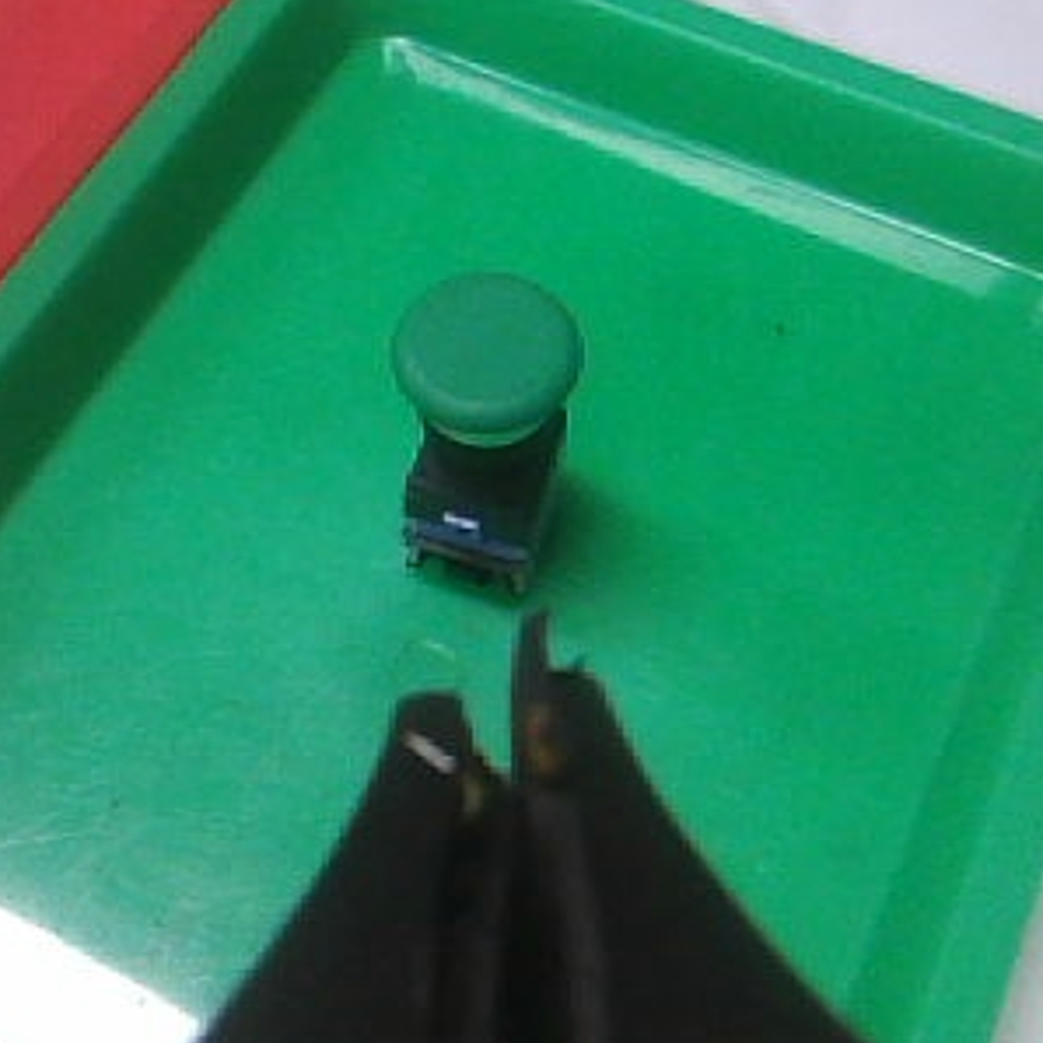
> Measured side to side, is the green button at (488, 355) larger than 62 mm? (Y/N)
N
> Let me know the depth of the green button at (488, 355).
It's 34.0 cm away.
